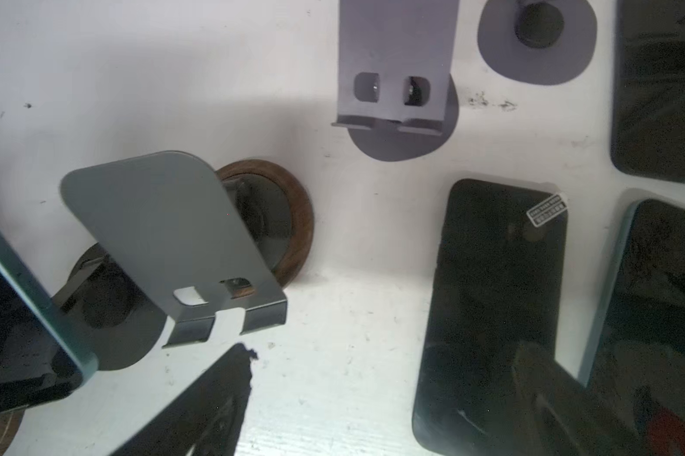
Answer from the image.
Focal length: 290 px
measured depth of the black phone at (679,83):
192 mm.
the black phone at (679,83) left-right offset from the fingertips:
Right 194 mm.
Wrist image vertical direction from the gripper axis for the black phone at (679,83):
Up.
